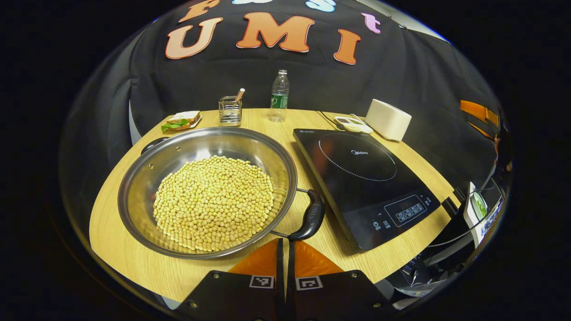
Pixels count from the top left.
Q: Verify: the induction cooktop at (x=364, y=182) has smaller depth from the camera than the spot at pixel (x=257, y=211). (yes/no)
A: no
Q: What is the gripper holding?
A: Nothing that can be seen
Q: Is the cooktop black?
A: Yes, the cooktop is black.
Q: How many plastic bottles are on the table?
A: One
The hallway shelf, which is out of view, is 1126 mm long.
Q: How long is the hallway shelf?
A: The hallway shelf is 1126 mm long.
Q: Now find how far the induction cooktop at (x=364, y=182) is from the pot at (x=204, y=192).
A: 10.7 inches
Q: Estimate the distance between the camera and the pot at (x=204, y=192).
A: 8.5 inches
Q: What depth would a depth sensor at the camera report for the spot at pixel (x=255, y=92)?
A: 27.5 inches
